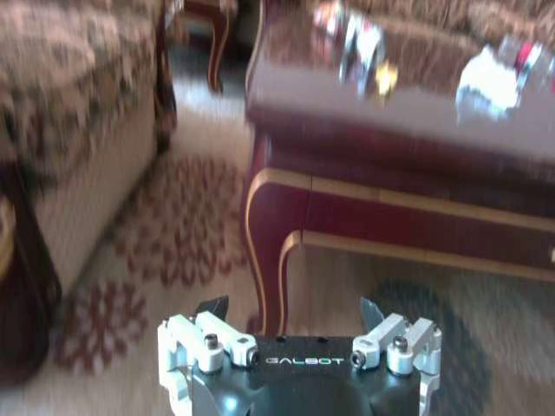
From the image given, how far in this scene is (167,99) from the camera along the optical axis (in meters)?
1.170

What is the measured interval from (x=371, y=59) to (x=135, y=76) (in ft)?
2.069

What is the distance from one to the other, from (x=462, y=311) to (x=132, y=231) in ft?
3.685

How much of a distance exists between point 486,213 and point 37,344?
3.036ft

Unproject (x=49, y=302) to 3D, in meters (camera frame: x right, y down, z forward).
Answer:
(-0.515, 0.157, 0.622)

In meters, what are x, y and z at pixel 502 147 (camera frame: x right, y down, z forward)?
(0.344, -0.072, 0.436)

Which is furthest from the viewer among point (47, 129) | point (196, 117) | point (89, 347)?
point (196, 117)

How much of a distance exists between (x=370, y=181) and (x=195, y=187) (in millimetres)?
825

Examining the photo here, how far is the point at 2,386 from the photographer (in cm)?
55.1

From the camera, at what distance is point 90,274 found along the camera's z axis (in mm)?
811

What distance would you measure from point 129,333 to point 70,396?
150 mm

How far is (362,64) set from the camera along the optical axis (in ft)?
1.961

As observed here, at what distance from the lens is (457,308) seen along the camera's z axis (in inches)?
36.97

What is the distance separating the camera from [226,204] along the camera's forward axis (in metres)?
1.116

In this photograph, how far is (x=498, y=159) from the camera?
436mm

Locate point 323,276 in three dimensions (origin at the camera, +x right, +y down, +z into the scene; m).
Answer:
(0.141, 0.171, 0.953)

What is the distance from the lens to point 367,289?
36.99 inches

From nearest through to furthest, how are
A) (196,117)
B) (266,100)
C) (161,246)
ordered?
(266,100) → (161,246) → (196,117)

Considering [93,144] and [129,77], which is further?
[129,77]

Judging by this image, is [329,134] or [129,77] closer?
[329,134]

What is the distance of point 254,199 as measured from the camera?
524mm

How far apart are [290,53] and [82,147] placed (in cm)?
46.9

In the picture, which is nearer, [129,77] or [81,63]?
[81,63]
